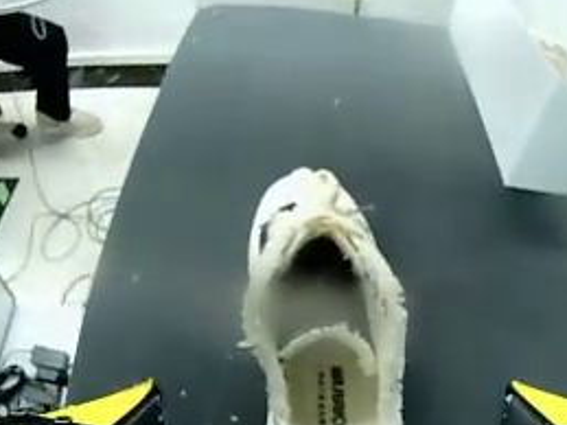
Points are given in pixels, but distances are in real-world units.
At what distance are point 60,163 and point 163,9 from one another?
2.117 feet

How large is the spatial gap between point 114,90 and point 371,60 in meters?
1.41

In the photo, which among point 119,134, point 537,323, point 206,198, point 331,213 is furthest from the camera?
point 119,134

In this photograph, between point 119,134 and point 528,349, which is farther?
point 119,134

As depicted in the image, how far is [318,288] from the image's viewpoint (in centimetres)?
28.7

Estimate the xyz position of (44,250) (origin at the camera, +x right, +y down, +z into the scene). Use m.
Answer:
(-0.706, 0.104, 1.233)

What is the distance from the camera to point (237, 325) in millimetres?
335

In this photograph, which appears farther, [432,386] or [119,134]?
[119,134]

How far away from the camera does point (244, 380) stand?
307 millimetres

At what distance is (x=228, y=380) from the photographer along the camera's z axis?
30.6 centimetres

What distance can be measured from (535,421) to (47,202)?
1516 millimetres

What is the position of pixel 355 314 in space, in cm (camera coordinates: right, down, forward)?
(4.3, 6.2, 27.5)

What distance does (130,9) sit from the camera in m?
1.52

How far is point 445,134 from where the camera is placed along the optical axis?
19.64 inches

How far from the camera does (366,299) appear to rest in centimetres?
27.5

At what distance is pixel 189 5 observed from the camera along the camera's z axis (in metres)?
1.51

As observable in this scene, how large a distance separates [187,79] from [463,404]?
1.510 feet

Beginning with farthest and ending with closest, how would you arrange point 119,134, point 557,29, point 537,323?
point 119,134 → point 557,29 → point 537,323

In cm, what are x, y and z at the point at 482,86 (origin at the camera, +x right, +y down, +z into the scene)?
(24.6, -16.2, 52.9)

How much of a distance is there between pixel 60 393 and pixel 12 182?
85.6cm

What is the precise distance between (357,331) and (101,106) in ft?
5.44

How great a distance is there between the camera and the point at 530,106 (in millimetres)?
401

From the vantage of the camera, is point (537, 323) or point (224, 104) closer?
point (537, 323)
